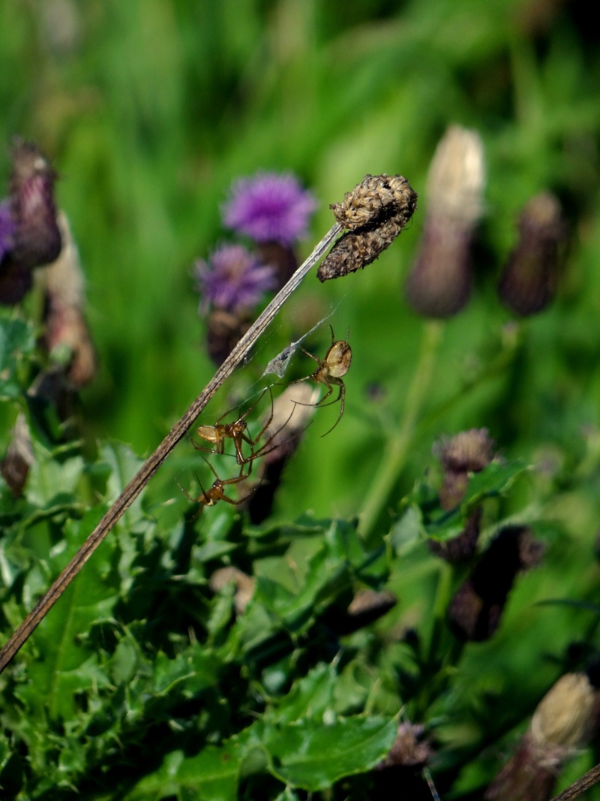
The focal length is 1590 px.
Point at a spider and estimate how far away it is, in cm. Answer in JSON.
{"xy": [331, 373], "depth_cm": 20.0}
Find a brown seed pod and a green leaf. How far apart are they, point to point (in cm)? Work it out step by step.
Brown seed pod: at (368, 223), depth ≈ 17.9 cm
Green leaf: at (328, 749), depth ≈ 20.8 cm
Difference in the image plane ≈ 6.5 cm
Depth difference = 20.8 − 17.9 = 2.9 cm
Total distance = √(difference in the image plane² + depth difference²) = √(6.5² + 2.9²) = 7.1 cm
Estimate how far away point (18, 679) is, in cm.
21.5
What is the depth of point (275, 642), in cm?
23.3
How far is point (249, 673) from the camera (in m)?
0.23
